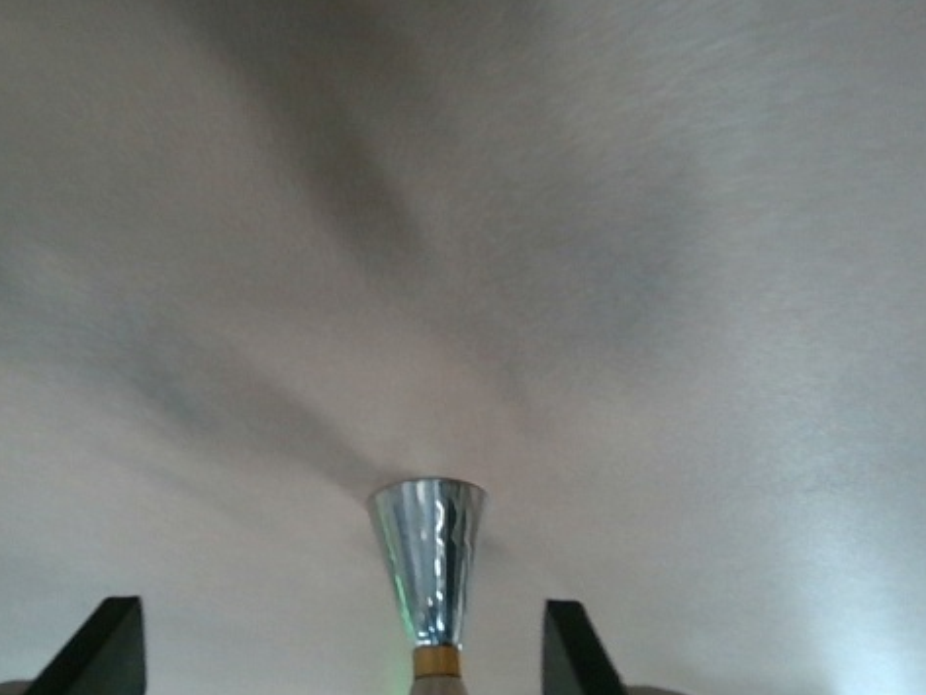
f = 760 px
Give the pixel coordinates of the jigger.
[429, 553]

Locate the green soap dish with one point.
No green soap dish in this image.

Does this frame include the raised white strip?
No.

